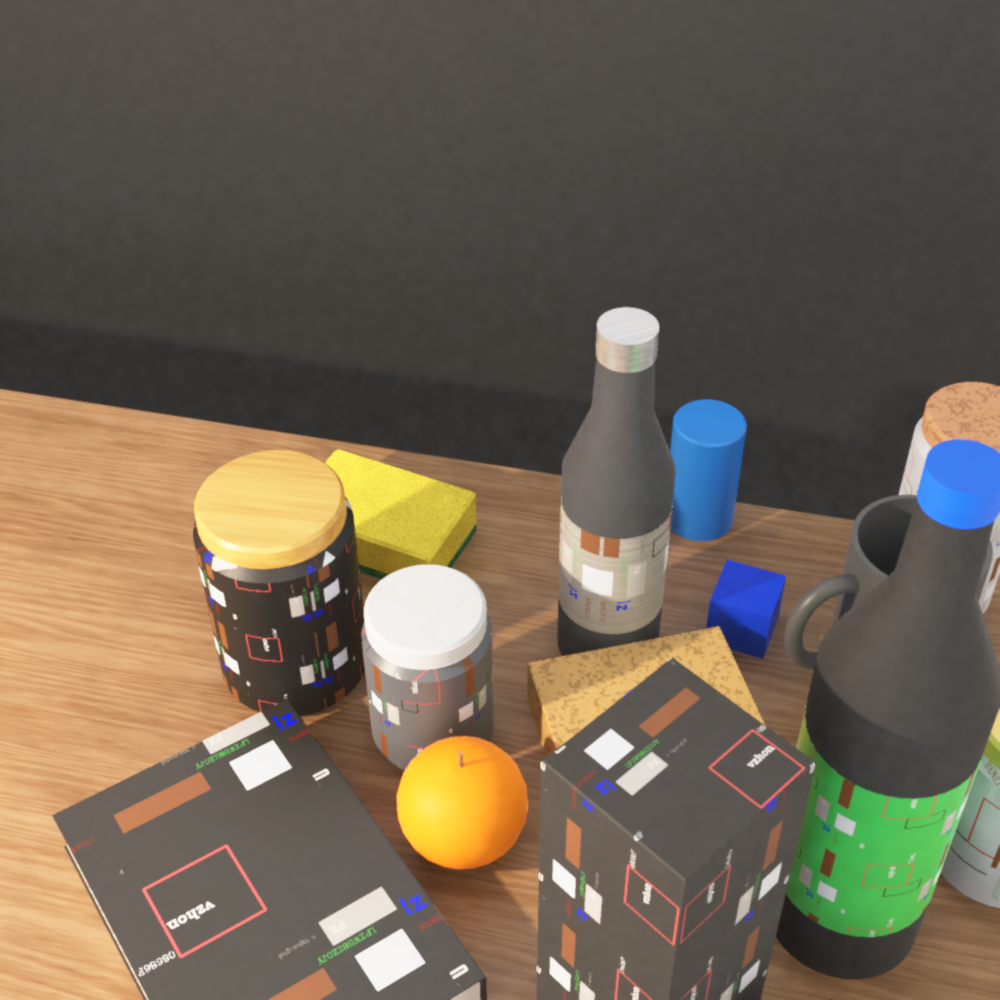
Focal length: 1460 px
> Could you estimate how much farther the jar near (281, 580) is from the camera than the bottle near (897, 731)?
Approx. 6.5 inches
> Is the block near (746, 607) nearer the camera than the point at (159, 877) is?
No
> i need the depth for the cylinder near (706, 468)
Approx. 34.6 inches
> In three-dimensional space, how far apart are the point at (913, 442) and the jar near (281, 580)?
Approx. 14.0 inches
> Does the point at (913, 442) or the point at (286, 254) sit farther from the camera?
The point at (286, 254)
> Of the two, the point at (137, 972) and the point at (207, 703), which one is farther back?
The point at (207, 703)
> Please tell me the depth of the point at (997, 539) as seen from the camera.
Approx. 32.2 inches
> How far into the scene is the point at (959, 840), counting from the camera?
Approx. 28.2 inches
